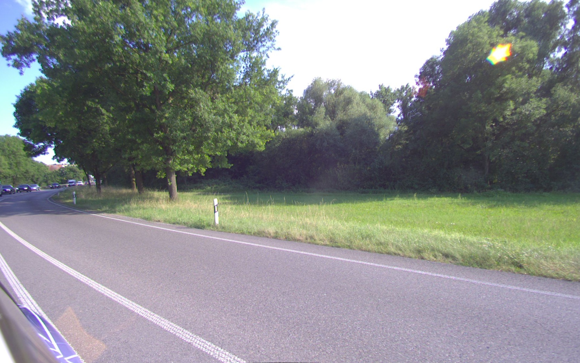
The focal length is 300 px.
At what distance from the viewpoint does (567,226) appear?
11292 millimetres

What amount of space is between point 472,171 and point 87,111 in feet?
116

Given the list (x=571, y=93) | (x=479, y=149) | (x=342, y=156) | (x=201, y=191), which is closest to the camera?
(x=571, y=93)

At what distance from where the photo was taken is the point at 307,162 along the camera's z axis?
121ft

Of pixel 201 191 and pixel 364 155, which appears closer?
pixel 364 155

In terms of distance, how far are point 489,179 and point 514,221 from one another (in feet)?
57.7

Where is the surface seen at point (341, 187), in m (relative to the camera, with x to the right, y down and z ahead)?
(6.32, 0.78, 33.79)

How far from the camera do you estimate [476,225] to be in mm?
12275

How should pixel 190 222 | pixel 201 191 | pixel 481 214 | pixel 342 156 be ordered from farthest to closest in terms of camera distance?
1. pixel 201 191
2. pixel 342 156
3. pixel 481 214
4. pixel 190 222

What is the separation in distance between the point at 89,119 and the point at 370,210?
67.2ft

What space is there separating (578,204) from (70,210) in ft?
98.3

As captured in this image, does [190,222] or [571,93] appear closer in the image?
[190,222]

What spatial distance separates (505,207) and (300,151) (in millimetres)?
24238

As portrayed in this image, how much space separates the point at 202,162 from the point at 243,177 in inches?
1048

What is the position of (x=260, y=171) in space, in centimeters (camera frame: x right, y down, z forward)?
(-403, -135, 4805)

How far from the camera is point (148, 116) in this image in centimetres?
1803

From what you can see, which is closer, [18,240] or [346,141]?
[18,240]

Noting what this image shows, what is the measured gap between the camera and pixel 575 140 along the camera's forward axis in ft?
81.0

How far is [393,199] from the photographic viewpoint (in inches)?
959

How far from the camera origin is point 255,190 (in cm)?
4040

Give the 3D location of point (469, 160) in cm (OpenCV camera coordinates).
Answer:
(1965, -212, 3212)

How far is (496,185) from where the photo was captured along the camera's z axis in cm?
2671

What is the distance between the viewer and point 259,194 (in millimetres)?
34714
